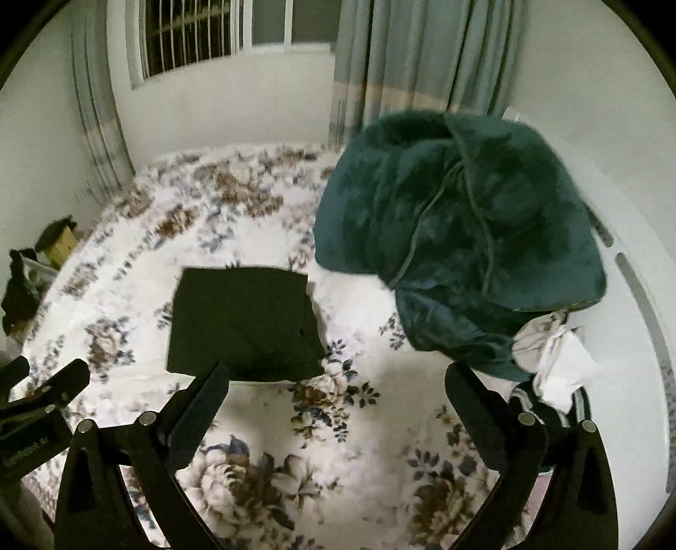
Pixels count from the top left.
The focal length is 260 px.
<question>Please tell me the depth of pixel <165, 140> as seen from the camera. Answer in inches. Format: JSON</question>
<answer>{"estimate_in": 37.6}</answer>
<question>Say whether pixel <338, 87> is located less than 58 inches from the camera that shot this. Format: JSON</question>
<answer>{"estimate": true}</answer>
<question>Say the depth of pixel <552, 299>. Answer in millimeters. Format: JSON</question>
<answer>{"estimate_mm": 334}</answer>
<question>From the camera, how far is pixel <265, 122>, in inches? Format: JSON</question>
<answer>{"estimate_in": 36.6}</answer>
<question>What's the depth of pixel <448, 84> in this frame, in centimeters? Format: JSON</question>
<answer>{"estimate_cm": 67.7}</answer>
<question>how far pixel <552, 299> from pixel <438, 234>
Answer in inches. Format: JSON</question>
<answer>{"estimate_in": 9.6}</answer>
